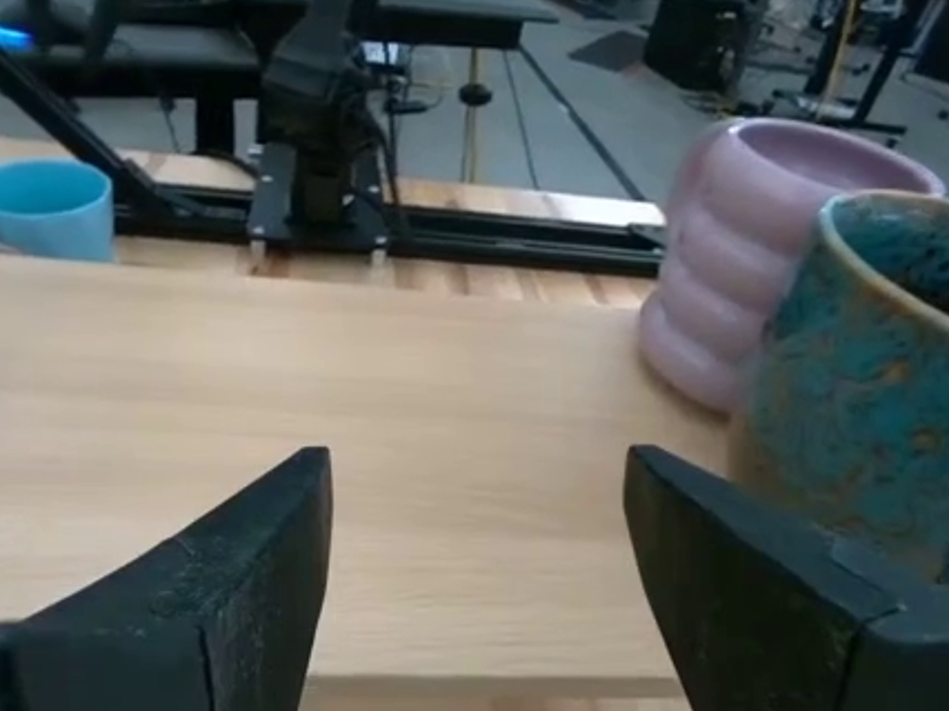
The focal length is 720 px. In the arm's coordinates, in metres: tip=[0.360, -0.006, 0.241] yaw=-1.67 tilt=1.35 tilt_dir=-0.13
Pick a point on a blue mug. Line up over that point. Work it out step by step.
Blue mug: pixel (47, 232)
Going straight down, the gripper lands: below the picture
Error right in the picture: about -0.228 m
Error up in the picture: about 0.337 m
Picture right, in the arm's axes = (cos(yaw), sin(yaw)) = (cos(-1.67), sin(-1.67)) = (-0.099, -0.995)
Picture up, in the arm's axes = (-sin(yaw), cos(yaw)) = (0.995, -0.099)
Move = error right * picture right + error up * picture up = -0.228 * (-0.099, -0.995) + 0.337 * (0.995, -0.099) = (0.358, 0.193) m
Target = tip + move = (0.360, -0.006) + (0.358, 0.193) = (0.718, 0.187) m
Distance to move = sqrt(0.358^2 + 0.193^2) = 0.407 m
Lined up already (within 0.02 m)? 0.407 >= 0.02, so no
